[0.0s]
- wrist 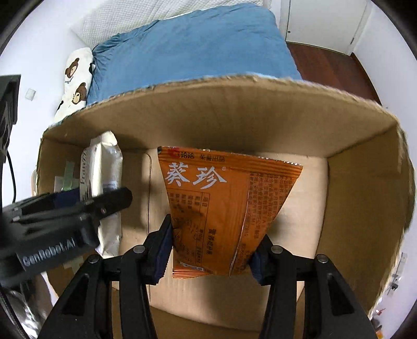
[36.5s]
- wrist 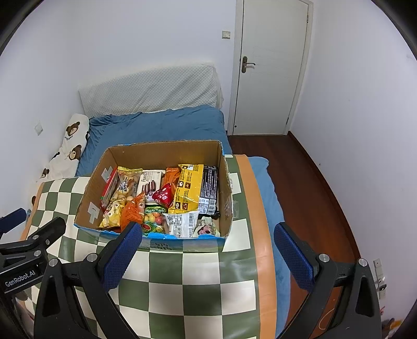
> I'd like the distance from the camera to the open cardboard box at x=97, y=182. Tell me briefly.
I'd say 34.0 centimetres.
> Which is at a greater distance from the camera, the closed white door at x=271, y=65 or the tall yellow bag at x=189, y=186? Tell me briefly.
The closed white door is farther.
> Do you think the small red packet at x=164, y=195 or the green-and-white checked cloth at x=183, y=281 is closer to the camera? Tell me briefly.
The green-and-white checked cloth is closest.
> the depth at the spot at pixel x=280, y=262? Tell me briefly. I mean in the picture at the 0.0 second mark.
6.4 centimetres from the camera.
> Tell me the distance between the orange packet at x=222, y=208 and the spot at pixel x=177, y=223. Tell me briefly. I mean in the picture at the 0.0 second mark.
Just about 2.7 centimetres.
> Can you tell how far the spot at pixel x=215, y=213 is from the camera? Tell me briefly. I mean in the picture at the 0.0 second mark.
Approximately 7.7 centimetres.
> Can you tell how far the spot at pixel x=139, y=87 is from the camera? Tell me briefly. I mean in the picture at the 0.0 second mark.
Somewhere near 62.9 centimetres.
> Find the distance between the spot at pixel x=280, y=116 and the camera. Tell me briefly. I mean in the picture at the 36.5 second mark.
Roughly 178.6 centimetres.
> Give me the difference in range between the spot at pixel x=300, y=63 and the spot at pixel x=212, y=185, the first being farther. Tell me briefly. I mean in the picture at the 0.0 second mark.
41.7 centimetres.
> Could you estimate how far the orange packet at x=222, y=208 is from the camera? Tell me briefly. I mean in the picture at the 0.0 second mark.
It's 7.6 centimetres away.
